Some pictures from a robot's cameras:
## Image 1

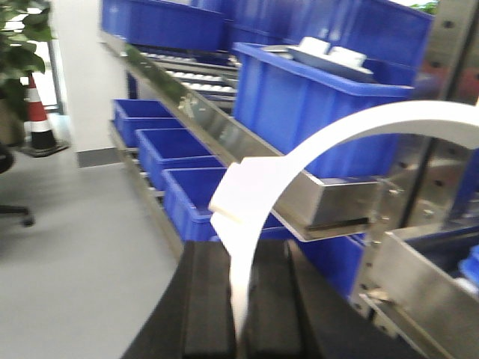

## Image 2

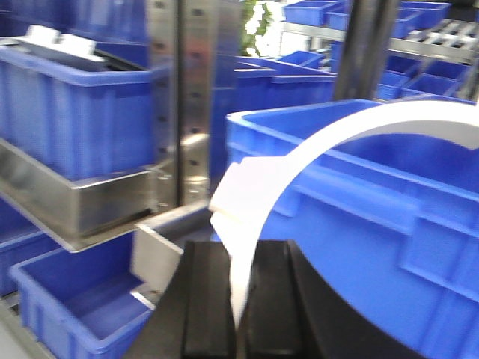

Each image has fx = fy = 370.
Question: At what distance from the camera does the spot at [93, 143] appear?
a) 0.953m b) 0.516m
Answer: b)

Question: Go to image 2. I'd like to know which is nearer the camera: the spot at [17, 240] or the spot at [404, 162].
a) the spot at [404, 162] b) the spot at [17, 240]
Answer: a)

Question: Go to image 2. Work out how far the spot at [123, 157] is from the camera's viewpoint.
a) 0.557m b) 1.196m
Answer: a)

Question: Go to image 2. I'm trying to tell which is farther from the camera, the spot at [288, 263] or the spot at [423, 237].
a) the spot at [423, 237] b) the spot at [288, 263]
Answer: a)

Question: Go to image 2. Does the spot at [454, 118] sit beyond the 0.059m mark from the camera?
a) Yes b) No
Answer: a)

